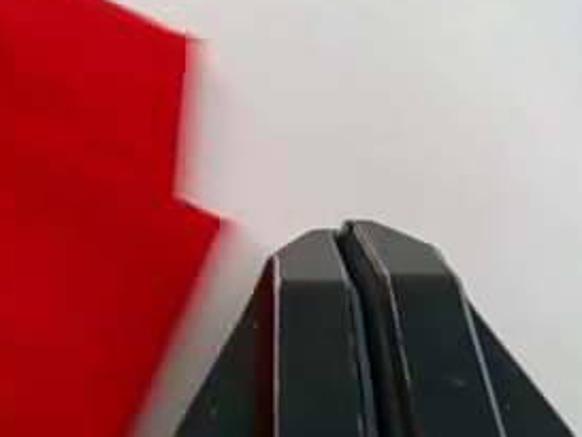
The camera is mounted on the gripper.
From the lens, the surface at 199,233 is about 11 centimetres away.
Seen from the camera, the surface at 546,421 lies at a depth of 6 centimetres.
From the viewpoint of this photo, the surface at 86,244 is 10 centimetres away.
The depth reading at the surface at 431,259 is 8 centimetres.
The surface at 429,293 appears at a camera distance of 7 centimetres.
